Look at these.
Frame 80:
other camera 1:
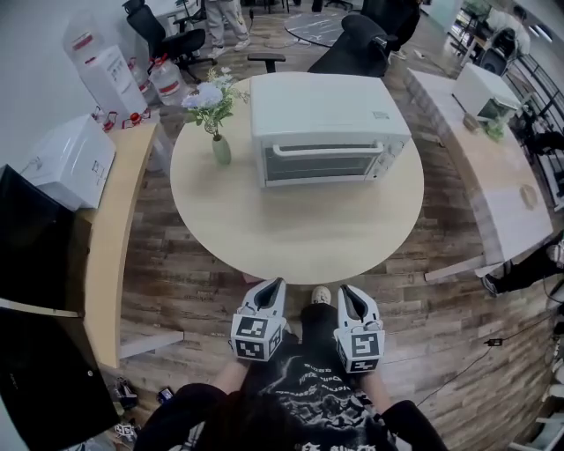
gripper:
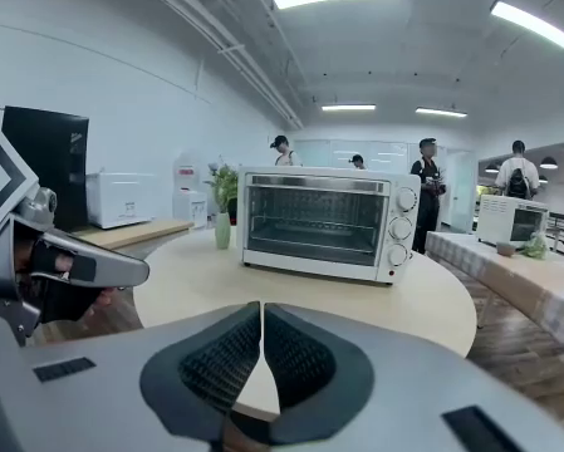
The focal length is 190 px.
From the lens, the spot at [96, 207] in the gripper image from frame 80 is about 2.1 ft away.
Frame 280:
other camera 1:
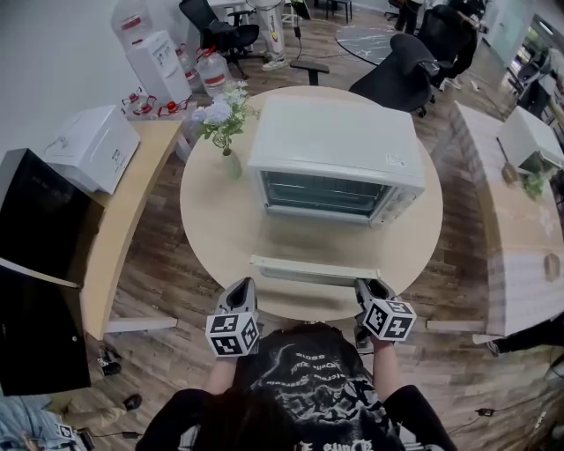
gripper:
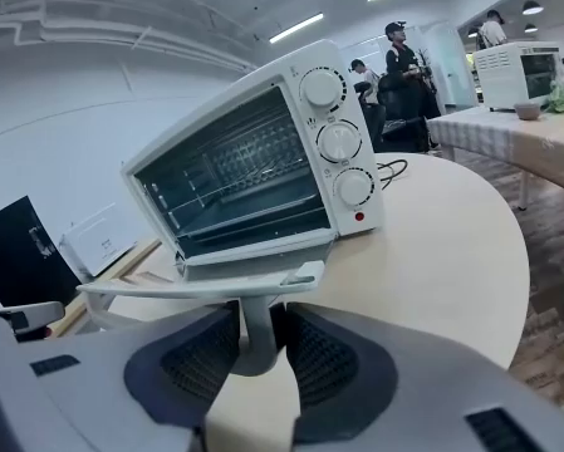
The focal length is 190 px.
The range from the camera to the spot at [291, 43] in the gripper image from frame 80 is 9.3 ft.
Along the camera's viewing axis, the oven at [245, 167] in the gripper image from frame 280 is 1.7 ft out.
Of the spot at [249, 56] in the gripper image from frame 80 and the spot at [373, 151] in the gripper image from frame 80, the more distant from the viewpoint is the spot at [373, 151] in the gripper image from frame 80.
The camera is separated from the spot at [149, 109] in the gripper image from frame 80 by 5.1 ft.
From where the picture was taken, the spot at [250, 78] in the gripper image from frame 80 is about 9.0 ft away.
